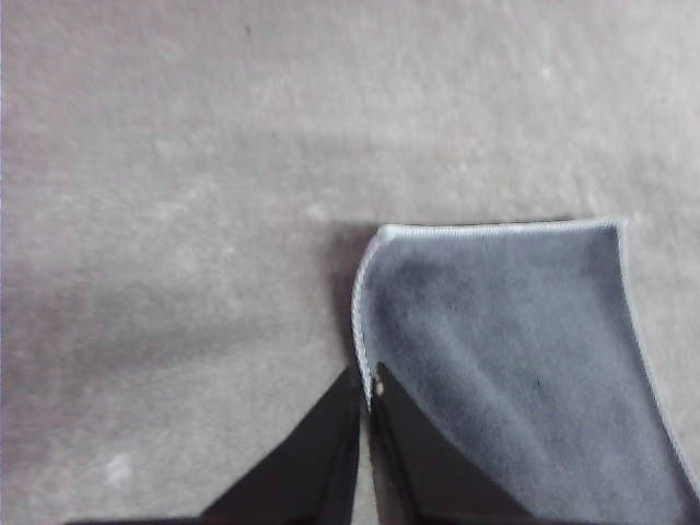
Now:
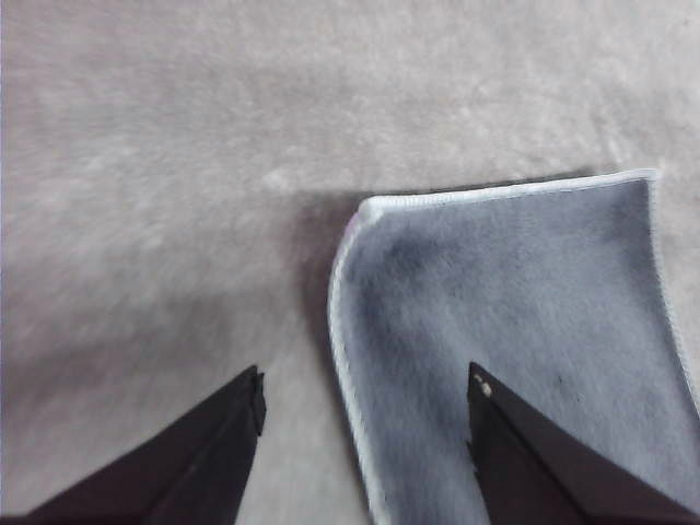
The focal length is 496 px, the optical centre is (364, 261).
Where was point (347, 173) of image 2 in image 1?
[368, 209]
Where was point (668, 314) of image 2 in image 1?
[638, 340]
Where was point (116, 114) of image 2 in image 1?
[207, 160]
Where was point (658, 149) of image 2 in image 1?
[634, 203]
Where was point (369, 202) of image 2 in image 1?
[385, 228]
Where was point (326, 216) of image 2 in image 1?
[352, 239]
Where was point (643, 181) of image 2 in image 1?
[613, 228]
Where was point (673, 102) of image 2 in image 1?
[649, 165]
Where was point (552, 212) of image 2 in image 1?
[535, 249]
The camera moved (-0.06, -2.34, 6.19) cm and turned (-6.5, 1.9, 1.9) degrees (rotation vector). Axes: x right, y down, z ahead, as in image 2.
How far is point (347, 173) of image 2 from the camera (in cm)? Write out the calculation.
In image 1: (368, 209)
Lens distortion: small
Corrected for the turn = (368, 209) rotated by (6.5, -1.9, -1.9) degrees = (349, 151)
Parallax in y = 151 − 173 = -22 px
Pixels from centre = 151 − 261 = -110 px
Depth = (focal length × move down − pixels from centre × move ahead) / parallax = (496 × (-2.34) − (-110) × 6.19) / (-22) = (-1160.64 − (-680.9)) / (-22) = -479.74 / (-22) = 21.8 cm
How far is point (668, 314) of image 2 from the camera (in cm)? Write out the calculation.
In image 1: (638, 340)
Lens distortion: small
Corrected for the turn = (638, 340) rotated by (6.5, -1.9, -1.9) degrees = (616, 274)
Parallax in x = 616 − 668 = -52 px
Pixels from centre = 616 − 364 = 252 px
Depth = (focal length × move right − pixels from centre × move ahead) / parallax = (496 × (-0.06) − 252 × 6.19) / (-52) = (-29.76 − 1559.88) / (-52) = -1589.64 / (-52) = 30.6 cm
